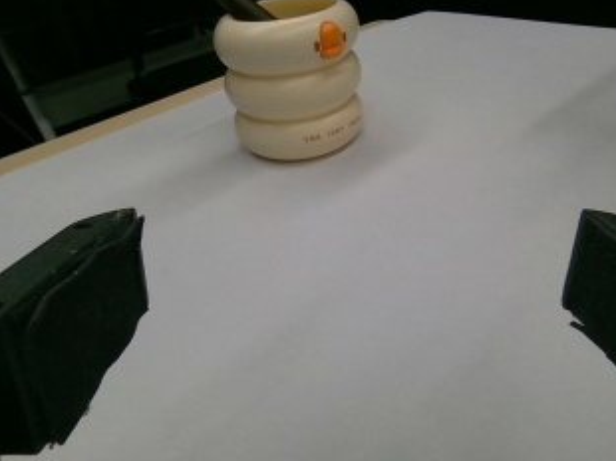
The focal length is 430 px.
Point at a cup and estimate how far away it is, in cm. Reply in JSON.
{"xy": [291, 58], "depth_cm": 27.6}
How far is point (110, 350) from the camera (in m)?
0.076
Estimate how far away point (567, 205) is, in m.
0.256
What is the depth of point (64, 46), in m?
1.401
